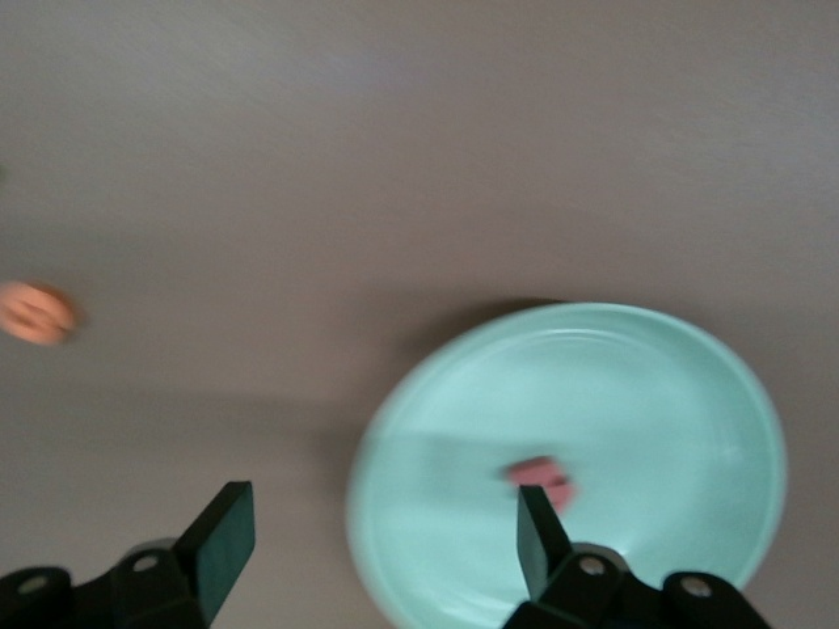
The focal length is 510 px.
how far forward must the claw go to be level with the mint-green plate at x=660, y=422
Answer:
About 3 inches, forward only.
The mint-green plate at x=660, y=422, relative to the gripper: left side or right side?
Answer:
Easy: right.
